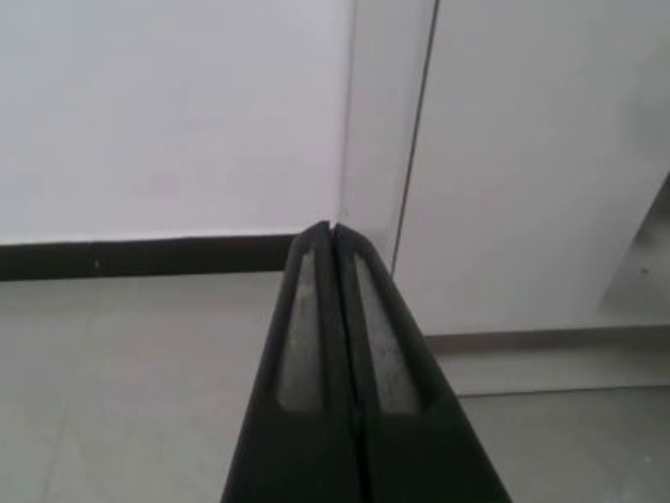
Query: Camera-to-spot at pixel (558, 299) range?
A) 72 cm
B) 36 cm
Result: A
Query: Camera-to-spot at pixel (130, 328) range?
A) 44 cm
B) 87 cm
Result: B
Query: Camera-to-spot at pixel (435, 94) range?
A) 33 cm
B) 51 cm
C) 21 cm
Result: B
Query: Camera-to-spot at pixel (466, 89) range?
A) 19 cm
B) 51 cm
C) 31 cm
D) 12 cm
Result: B
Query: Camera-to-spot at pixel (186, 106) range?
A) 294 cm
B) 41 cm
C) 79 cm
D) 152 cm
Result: C
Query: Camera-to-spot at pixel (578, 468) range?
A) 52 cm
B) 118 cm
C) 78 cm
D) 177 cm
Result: C
